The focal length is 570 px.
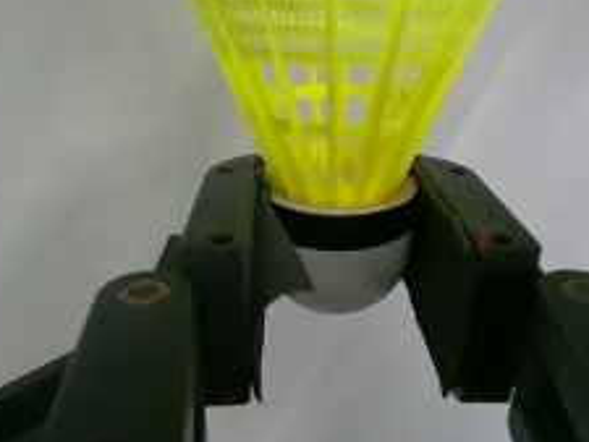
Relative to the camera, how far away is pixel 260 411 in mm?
156

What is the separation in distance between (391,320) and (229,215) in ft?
0.288

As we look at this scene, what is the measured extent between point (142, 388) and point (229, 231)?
2.9 cm

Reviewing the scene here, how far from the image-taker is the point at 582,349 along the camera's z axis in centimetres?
6.4

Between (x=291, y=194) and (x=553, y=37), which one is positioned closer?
(x=291, y=194)

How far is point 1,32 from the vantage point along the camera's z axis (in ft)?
0.435

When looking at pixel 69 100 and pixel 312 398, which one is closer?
pixel 69 100

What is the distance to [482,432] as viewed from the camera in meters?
0.173

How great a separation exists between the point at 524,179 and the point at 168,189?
4.05 inches

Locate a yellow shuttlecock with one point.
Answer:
[346,71]

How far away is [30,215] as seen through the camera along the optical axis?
13.8 centimetres

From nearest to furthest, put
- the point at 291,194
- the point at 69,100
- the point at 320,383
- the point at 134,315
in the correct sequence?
the point at 134,315 → the point at 291,194 → the point at 69,100 → the point at 320,383

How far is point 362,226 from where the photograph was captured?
0.301 feet

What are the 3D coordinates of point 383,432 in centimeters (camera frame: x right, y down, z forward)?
(2.6, 6.3, 16.5)

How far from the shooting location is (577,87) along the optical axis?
169 millimetres

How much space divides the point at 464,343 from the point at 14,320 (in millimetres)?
110

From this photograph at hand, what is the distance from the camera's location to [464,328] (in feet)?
0.262

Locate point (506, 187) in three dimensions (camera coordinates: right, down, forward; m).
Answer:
(0.063, -0.010, 0.166)
